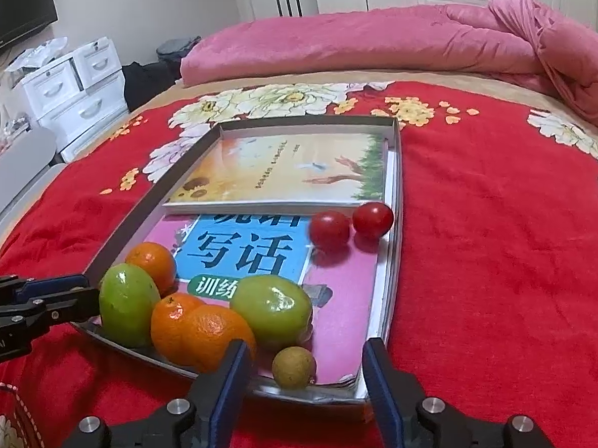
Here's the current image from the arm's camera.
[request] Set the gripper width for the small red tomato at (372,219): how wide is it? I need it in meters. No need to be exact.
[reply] Around 0.03 meters across.
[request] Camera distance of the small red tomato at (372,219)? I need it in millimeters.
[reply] Maybe 207 millimeters.
